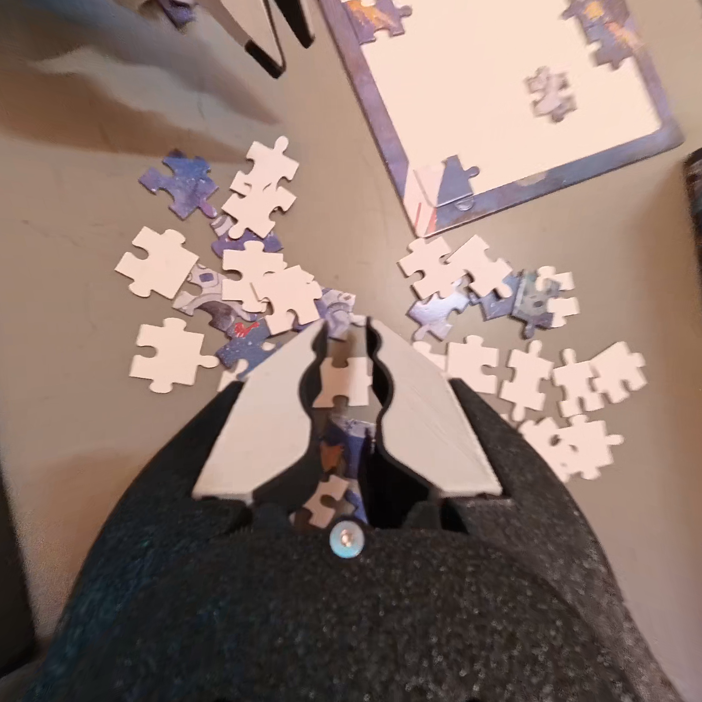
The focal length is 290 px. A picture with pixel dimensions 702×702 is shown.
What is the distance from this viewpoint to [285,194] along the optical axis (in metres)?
0.165

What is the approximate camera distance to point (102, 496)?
5.71 inches

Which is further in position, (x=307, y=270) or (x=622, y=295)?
(x=622, y=295)

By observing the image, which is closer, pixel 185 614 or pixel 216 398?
pixel 185 614

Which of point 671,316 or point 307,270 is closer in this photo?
point 307,270

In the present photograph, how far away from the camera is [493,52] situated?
19.3cm

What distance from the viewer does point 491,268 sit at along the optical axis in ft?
0.590

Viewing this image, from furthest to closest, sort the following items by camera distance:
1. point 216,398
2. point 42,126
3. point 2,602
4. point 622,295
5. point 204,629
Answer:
point 622,295 → point 42,126 → point 2,602 → point 216,398 → point 204,629

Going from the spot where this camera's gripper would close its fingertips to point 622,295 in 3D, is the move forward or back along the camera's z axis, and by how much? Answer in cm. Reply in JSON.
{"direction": "forward", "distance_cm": 4.2}

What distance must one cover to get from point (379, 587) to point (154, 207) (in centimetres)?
19.3

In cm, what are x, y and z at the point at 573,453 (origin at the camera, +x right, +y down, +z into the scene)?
(13.6, 6.3, 18.0)

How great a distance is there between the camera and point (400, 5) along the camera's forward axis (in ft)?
0.609

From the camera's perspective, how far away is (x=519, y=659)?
0.128ft

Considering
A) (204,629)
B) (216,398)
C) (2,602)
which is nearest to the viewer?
(204,629)

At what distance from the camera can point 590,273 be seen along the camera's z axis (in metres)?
0.193

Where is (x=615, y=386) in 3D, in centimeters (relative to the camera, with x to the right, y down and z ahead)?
(16.9, 2.2, 18.8)

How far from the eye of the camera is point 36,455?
14.2 centimetres

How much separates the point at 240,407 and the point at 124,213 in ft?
0.470

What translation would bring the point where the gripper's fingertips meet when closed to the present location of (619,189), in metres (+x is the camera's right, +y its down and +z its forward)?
(0.183, -0.095, 0.048)

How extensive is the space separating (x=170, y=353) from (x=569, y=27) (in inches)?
13.21

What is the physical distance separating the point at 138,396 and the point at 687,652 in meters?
0.357

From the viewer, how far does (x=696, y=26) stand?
219 millimetres

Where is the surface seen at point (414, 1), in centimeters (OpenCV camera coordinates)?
(4.0, -22.2, 18.7)

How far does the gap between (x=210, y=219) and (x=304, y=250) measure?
0.173 feet

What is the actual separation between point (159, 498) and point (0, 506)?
5.72 inches

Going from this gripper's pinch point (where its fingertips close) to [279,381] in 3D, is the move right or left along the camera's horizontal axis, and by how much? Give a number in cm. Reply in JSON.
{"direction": "left", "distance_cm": 2.2}

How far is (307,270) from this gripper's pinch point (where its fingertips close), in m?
0.041
